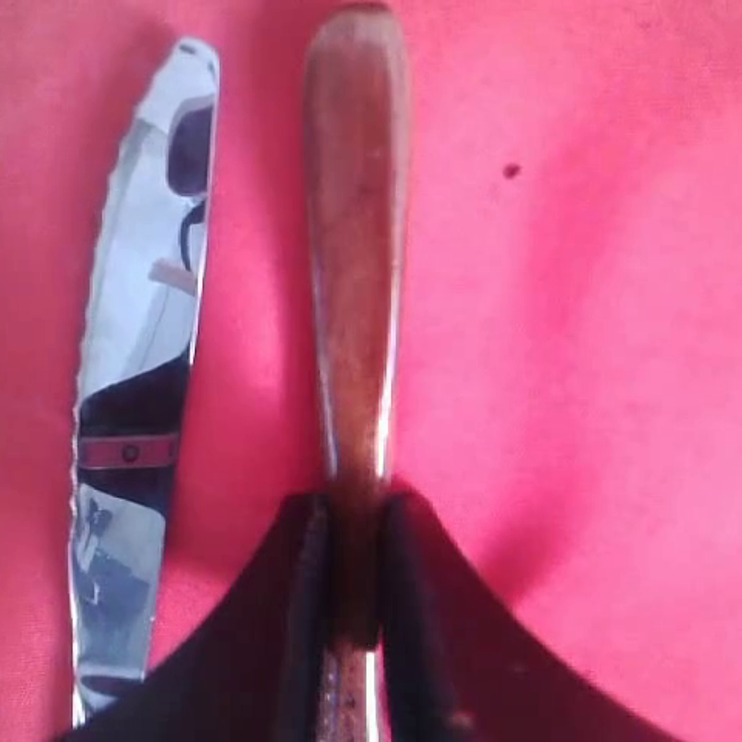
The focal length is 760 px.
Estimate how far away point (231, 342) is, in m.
0.110
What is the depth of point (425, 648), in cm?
7.6
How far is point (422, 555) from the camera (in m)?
0.095
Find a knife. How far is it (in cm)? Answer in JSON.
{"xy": [138, 402], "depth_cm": 11.2}
